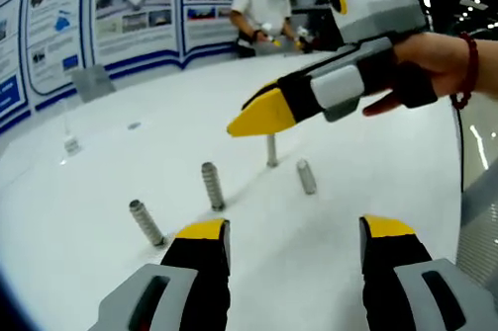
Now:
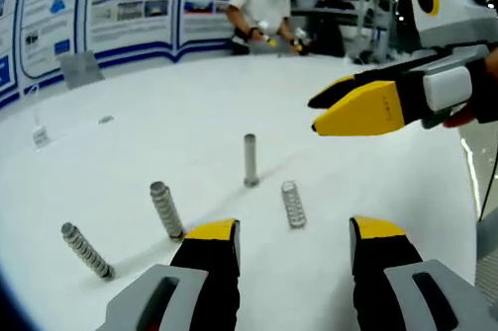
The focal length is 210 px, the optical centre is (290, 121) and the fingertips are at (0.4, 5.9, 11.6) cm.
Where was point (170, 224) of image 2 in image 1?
[214, 196]
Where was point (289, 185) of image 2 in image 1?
[303, 163]
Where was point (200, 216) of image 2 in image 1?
[232, 194]
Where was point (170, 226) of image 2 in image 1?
[214, 197]
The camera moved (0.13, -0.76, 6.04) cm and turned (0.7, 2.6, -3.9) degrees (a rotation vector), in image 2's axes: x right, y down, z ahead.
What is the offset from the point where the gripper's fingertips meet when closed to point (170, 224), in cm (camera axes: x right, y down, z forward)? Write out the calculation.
Same point in image 1: (214, 196)
Lens distortion: too large to triangulate
Depth by eye ≈ 13.0 cm
Right of the camera ≈ -9.3 cm
Down from the camera ≈ 8.1 cm
Offset = (right, down, depth) - fingertips = (-9.3, 8.1, 13.0) - (0.4, 5.9, 11.6) = (-9.7, 2.2, 1.4) cm
Would the fingertips close on that exact spot? no
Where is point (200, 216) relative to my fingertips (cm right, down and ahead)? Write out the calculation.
Same point in image 1: (232, 194)
Lens distortion: too large to triangulate
Depth by eye ≈ 16.6 cm
Right of the camera ≈ -8.3 cm
Down from the camera ≈ 8.8 cm
Offset = (right, down, depth) - fingertips = (-8.3, 8.8, 16.6) - (0.4, 5.9, 11.6) = (-8.7, 2.9, 5.0) cm
Would the fingertips close on that exact spot? no
